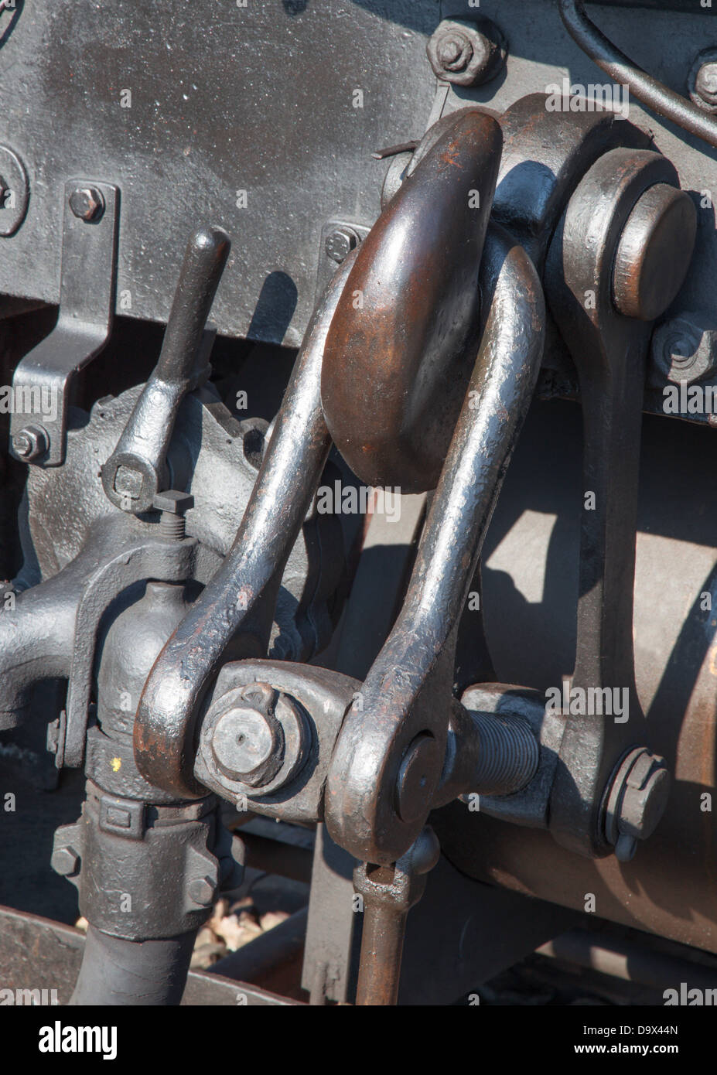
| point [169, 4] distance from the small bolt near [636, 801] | 22.5 in |
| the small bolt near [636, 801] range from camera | 43.1 in |
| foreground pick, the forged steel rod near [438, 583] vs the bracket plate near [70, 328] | The forged steel rod |
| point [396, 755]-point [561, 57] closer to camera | Point [396, 755] |
